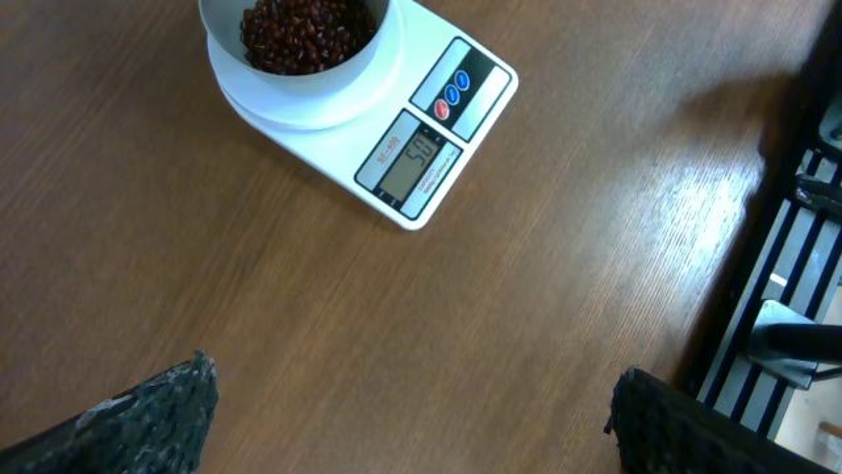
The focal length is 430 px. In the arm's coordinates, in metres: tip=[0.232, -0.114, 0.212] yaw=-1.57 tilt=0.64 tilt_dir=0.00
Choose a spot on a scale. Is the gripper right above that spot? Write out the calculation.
Scale: pixel (387, 132)
Going straight down, the gripper lands at: (420, 337)
Gap right in the picture ≈ -0.027 m
Gap up in the picture ≈ 0.150 m
Picture right, in the arm's axes = (cos(yaw), sin(yaw)) = (cos(-1.57), sin(-1.57)) = (0.001, -1.000)
Picture up, in the arm's axes = (-sin(yaw), cos(yaw)) = (1.000, 0.001)
Move = gap right × picture right + gap up × picture up = -0.027 × (0.001, -1.000) + 0.150 × (1.000, 0.001) = (0.150, 0.027) m
New position = tip + move = (0.232, -0.114) + (0.150, 0.027) = (0.382, -0.087) m
Distance to move = √(0.150² + 0.027²) = 0.152 m
Lined up (within 0.02 m)? 0.152 ≥ 0.02, so no
